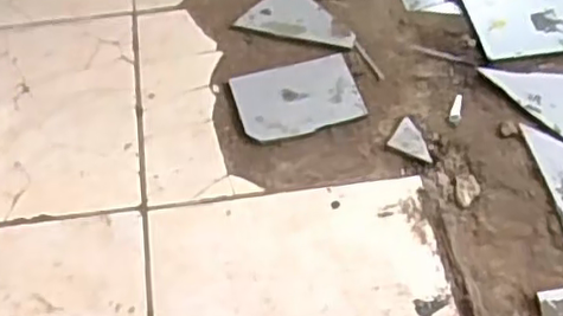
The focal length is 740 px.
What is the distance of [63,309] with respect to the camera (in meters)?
0.949

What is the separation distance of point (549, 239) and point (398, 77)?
1.064ft

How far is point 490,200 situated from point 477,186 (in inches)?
1.09

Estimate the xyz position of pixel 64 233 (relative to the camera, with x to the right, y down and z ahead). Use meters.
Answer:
(-0.296, 0.104, 1.003)

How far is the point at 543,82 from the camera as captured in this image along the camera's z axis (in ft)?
3.671

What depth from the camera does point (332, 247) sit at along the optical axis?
98.4cm

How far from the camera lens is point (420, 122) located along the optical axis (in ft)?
3.593

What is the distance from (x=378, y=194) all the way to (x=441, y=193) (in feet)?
0.294

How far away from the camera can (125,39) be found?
1.178m

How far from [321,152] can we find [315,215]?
0.108 m

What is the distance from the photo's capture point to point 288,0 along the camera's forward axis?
1.208 m

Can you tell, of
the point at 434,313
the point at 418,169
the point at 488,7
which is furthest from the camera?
the point at 488,7

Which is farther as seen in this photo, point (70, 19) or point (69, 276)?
point (70, 19)

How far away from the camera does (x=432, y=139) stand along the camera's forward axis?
3.559 feet

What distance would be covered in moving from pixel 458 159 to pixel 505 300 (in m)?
0.219

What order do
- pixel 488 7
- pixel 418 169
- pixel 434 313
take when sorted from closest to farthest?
pixel 434 313, pixel 418 169, pixel 488 7

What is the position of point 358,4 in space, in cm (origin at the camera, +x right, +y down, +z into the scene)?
(12.4, -24.7, 121.7)

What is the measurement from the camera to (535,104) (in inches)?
42.94

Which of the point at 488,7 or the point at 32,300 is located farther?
the point at 488,7

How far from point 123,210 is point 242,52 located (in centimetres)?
31.6

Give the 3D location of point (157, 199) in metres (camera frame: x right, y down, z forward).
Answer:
(-0.174, 0.058, 1.032)

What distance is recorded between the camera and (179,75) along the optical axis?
44.90 inches

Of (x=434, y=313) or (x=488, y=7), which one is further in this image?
(x=488, y=7)
